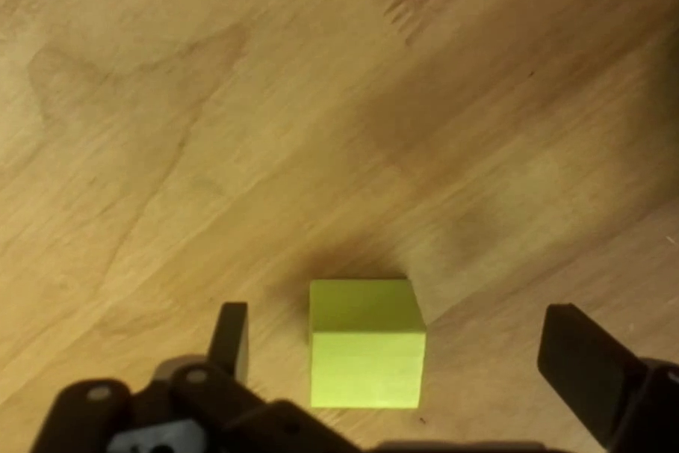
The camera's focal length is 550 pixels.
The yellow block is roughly 1.4 in across.
